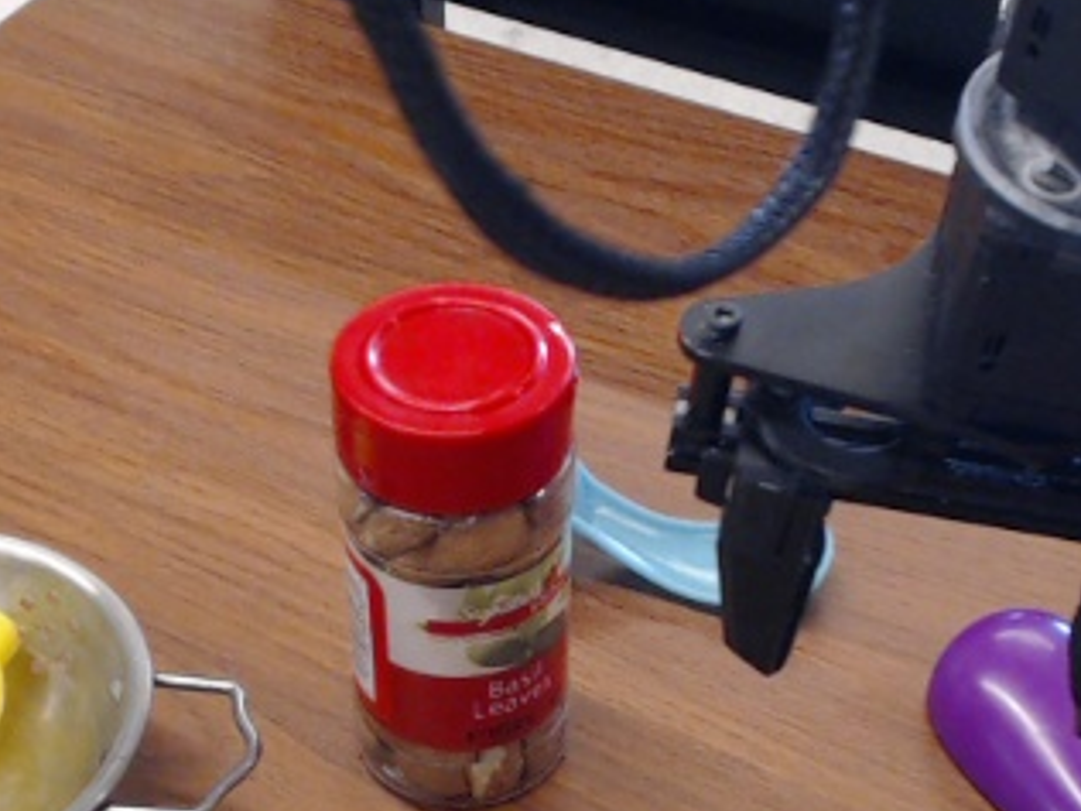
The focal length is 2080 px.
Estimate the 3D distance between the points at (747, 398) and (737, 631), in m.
0.045
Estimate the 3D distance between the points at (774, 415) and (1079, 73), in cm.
7.5
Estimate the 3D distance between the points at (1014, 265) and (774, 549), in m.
0.065
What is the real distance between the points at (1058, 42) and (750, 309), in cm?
6.8
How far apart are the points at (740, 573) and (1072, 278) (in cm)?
7.6
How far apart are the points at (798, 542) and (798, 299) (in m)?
0.037
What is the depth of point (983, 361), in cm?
29.2
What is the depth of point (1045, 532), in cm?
32.6
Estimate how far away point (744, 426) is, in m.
0.319
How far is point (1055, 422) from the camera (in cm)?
29.9
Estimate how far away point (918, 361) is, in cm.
30.9
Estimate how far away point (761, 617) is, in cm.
34.1
